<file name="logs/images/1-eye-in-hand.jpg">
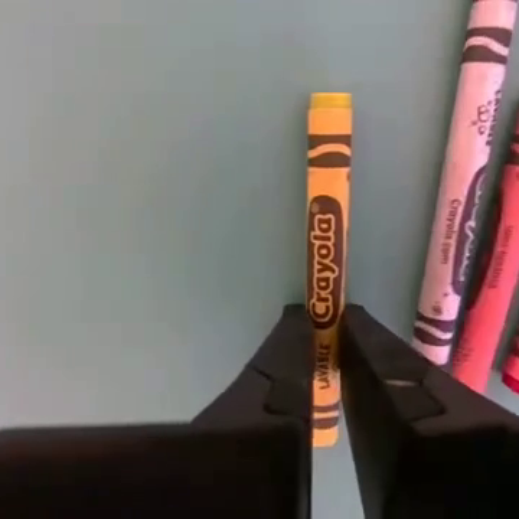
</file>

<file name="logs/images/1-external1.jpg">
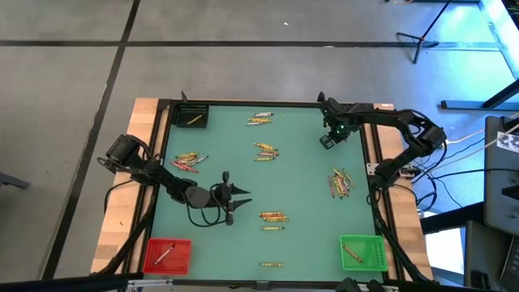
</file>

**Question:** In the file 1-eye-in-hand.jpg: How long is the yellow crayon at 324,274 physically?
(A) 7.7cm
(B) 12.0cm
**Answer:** (A)

